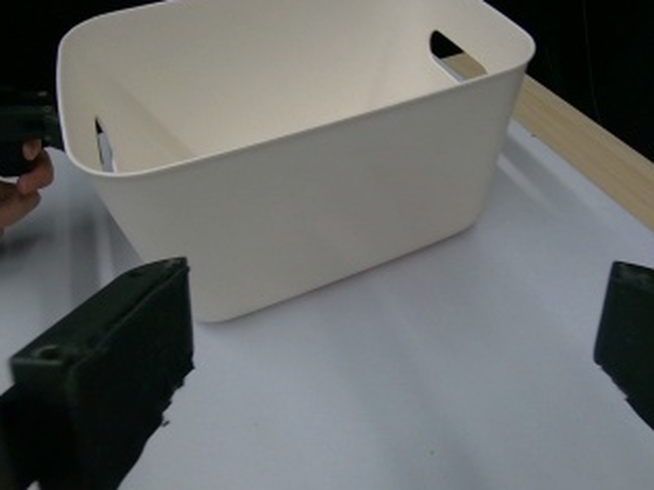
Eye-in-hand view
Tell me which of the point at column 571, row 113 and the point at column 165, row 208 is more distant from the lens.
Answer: point at column 571, row 113
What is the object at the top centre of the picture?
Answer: It is an off-white storage bin with handle holes.
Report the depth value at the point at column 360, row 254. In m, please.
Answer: 0.314
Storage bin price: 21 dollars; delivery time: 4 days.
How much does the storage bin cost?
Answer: The storage bin costs 21 dollars.
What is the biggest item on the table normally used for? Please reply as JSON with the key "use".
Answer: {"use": "storing or carrying things"}
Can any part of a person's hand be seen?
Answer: Yes, some fingers.
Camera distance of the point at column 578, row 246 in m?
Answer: 0.331
